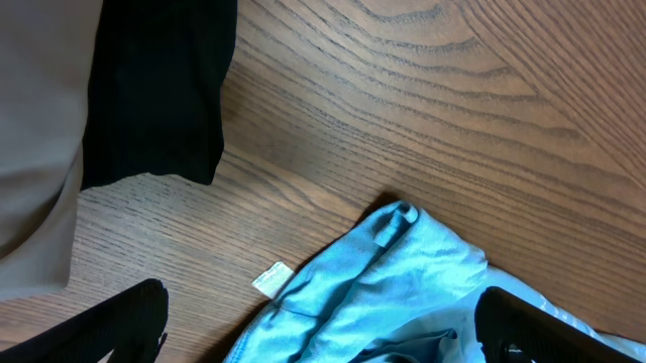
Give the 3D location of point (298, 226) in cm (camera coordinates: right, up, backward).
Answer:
(-1.7, -2.9, -21.3)

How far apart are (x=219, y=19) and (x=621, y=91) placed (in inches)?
10.54

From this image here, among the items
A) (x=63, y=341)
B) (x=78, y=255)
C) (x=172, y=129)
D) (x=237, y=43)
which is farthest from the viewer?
(x=78, y=255)

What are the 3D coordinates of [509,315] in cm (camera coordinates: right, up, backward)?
(4.5, -3.3, -8.0)

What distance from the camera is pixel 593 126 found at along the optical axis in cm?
23.3

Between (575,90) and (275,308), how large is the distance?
0.25 metres

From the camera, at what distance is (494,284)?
26.5 cm

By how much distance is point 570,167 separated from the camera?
0.24 meters

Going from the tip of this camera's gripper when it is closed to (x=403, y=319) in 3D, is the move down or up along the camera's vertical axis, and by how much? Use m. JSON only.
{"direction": "down", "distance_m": 0.060}

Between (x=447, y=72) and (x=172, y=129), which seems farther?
(x=447, y=72)

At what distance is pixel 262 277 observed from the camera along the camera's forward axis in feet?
0.73

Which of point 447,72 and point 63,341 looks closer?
point 63,341

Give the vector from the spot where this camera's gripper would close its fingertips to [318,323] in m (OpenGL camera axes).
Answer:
(-0.003, -0.066, -0.136)

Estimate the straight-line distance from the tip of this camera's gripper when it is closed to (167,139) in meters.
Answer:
0.08

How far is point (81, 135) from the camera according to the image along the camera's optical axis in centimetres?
9.4

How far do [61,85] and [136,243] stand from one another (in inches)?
5.40

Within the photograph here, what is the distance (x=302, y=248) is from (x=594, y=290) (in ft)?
0.98

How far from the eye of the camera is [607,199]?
0.876 feet

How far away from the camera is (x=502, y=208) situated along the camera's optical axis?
9.67 inches

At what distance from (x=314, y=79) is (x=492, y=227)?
0.583 feet

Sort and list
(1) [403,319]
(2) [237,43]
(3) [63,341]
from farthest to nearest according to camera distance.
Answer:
(1) [403,319] > (2) [237,43] > (3) [63,341]

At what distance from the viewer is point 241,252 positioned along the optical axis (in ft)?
0.69

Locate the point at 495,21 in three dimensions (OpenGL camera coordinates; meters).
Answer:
(0.098, 0.093, -0.187)

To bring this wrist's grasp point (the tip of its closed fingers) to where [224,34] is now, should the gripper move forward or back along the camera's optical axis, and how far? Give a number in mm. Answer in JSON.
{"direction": "forward", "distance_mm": 33}

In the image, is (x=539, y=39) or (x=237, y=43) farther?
(x=539, y=39)

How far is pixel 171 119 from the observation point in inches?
4.51

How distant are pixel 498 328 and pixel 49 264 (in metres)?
0.13
